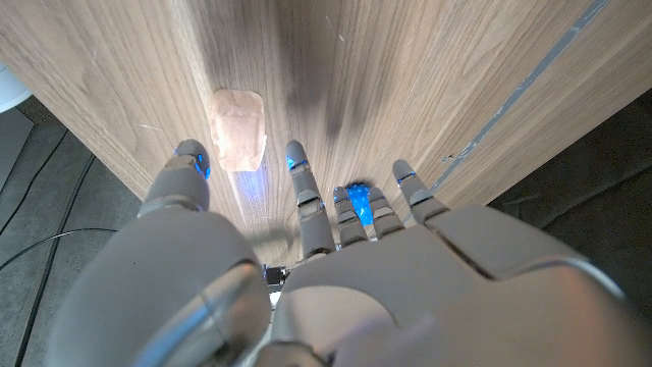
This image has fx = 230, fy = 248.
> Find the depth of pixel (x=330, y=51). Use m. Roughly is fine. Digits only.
0.18
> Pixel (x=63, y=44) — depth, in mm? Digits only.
141
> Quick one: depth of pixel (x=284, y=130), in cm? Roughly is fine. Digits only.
24
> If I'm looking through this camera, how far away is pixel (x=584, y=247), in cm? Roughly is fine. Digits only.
47
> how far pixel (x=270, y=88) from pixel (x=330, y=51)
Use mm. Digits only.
57
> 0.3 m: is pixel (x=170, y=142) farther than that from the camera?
no
